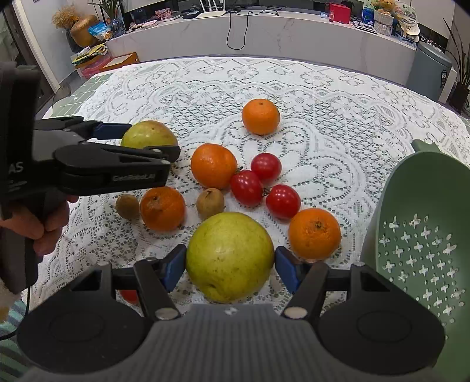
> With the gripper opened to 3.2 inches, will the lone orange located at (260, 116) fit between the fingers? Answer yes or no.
yes
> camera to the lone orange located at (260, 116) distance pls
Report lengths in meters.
0.238 meters
